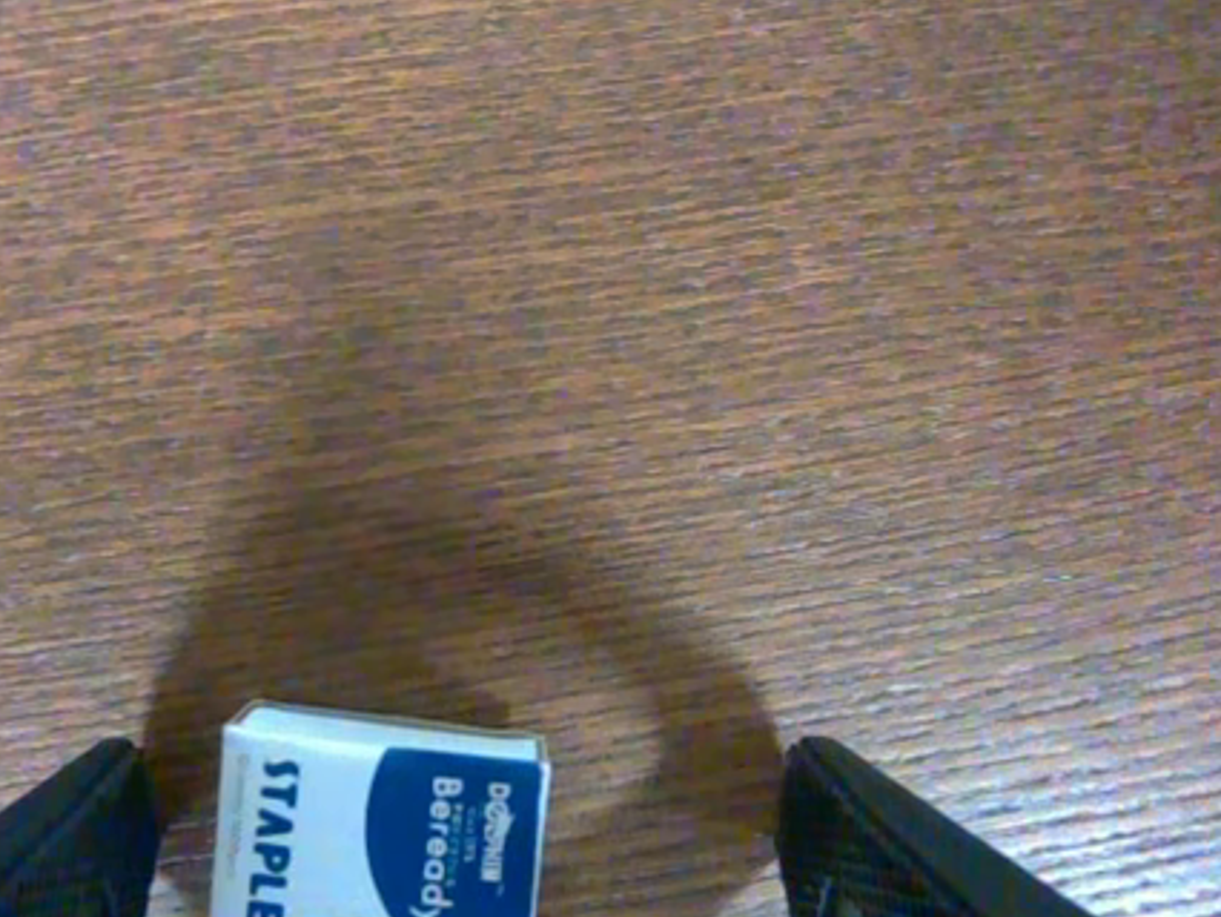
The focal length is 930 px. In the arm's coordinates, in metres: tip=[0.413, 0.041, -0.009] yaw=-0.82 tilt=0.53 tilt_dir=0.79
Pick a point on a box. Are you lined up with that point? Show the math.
Box: at (382, 809)
Going straight down, the gripper lands at: (468, 786)
Gap right in the image ≈ -0.007 m
Gap up in the image ≈ 0.001 m
Image right, in the arm's axes = (cos(yaw), sin(yaw)) = (cos(-0.82), sin(-0.82)) = (0.682, -0.731)
Image up, in the arm's axes = (-sin(yaw), cos(yaw)) = (0.731, 0.682)
Move = gap right × image right + gap up × image up = -0.007 × (0.682, -0.731) + 0.001 × (0.731, 0.682) = (-0.004, 0.006) m
New position = tip + move = (0.413, 0.041) + (-0.004, 0.006) = (0.409, 0.047) m
Distance to move = √((-0.004)² + 0.006²) = 0.007 m
Lined up (within 0.02 m)? 0.007 < 0.02, so yes
